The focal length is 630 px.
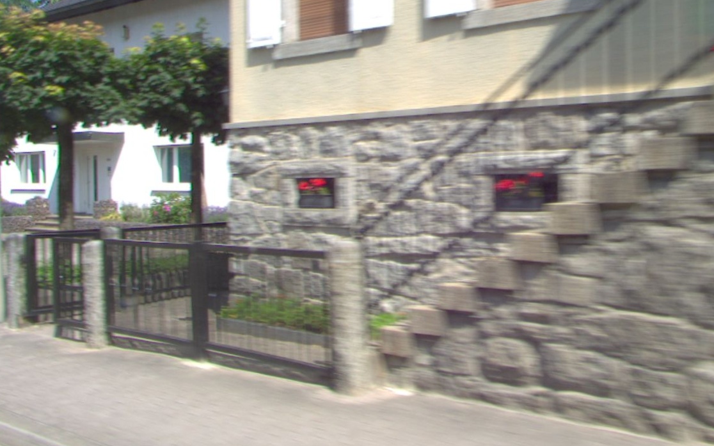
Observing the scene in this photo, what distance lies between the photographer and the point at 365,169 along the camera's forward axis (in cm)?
620

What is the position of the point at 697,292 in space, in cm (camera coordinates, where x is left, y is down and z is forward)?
(-186, 37, 323)

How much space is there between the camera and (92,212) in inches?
847

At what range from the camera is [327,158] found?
6572 mm

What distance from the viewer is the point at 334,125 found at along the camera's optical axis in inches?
255

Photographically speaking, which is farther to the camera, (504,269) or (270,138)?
(270,138)

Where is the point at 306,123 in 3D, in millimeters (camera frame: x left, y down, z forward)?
(503, -1006, 6706)

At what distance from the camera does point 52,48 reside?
8.21 meters

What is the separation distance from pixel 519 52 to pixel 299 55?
259cm

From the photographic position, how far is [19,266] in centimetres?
788

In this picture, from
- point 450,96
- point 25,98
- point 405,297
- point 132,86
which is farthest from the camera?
point 132,86

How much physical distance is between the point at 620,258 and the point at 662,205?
391 millimetres

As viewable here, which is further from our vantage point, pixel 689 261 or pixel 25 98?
pixel 25 98

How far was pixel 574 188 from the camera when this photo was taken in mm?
4797

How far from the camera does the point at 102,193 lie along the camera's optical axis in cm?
2116

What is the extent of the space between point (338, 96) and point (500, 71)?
1.87 metres

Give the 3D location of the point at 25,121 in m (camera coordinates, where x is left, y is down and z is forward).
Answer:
(4.00, -1.20, 8.33)

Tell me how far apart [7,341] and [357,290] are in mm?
4660

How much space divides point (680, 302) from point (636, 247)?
1.23 feet

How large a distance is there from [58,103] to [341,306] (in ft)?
17.7

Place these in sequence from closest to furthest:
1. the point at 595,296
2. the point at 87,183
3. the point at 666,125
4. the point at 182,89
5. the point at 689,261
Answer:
the point at 689,261
the point at 595,296
the point at 666,125
the point at 182,89
the point at 87,183

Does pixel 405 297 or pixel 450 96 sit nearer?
pixel 450 96

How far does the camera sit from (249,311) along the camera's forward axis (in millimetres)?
6988
